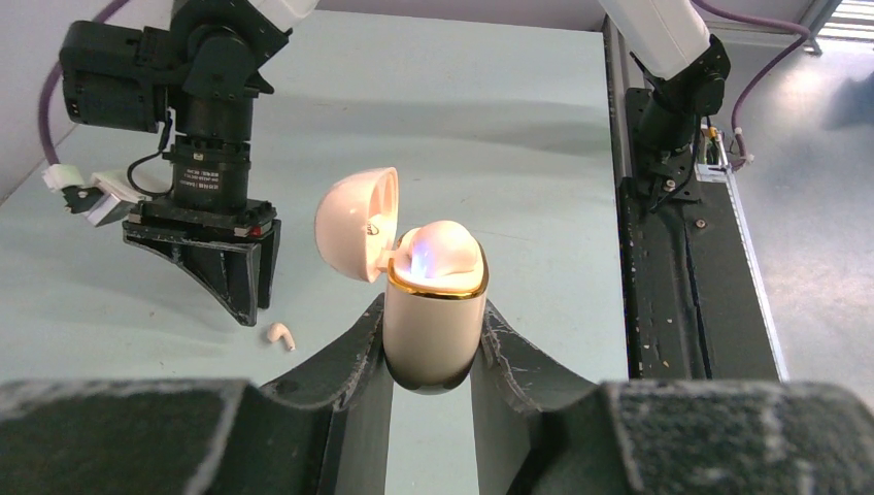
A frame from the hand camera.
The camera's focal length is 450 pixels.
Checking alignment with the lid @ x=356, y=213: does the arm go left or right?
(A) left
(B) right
A

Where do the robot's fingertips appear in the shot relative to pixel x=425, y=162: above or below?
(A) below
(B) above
A

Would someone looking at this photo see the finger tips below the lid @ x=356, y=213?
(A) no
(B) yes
B

